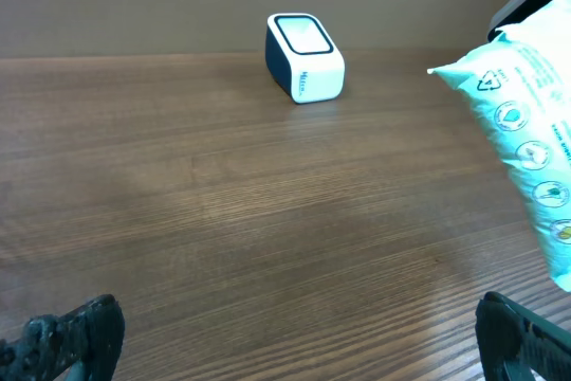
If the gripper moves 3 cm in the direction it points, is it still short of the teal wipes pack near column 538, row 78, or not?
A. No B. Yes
B
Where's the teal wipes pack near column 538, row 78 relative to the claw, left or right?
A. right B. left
A
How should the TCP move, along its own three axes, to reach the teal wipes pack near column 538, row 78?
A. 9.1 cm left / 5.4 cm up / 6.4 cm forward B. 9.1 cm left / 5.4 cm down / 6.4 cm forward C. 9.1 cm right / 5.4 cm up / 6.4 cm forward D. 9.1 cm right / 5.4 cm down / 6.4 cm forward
C
